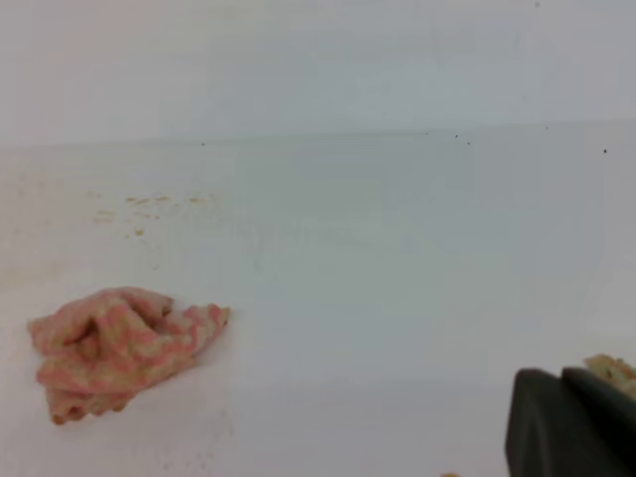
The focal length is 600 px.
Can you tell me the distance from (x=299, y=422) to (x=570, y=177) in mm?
346

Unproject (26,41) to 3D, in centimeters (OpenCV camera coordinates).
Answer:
(-24.9, -19.1, 54.1)

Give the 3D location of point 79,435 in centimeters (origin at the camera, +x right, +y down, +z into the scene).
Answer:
(-11.8, 9.3, 31.4)

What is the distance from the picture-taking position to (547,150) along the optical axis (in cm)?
56.3

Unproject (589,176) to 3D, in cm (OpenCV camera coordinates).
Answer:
(24.4, -6.9, 52.7)

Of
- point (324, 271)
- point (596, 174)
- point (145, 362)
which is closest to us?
point (145, 362)

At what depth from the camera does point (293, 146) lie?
0.585 meters

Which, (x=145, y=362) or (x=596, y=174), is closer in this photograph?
(x=145, y=362)

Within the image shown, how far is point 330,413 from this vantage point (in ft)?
1.063

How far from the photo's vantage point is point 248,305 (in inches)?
15.56

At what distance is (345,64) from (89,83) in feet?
0.783

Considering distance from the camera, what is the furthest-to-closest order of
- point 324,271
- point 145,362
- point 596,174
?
point 596,174 > point 324,271 > point 145,362

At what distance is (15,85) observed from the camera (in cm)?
56.3

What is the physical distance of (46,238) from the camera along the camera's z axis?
0.468 m

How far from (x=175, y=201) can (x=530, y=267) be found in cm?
28.5

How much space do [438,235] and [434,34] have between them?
211 millimetres

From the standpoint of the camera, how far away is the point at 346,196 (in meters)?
0.508

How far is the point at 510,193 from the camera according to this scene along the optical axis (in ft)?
1.654

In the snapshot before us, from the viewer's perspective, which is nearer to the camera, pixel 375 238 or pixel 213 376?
pixel 213 376

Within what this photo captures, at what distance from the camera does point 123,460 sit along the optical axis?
30.2cm

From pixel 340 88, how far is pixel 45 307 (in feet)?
1.099

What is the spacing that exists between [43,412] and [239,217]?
0.702 feet

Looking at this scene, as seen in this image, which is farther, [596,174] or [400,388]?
[596,174]
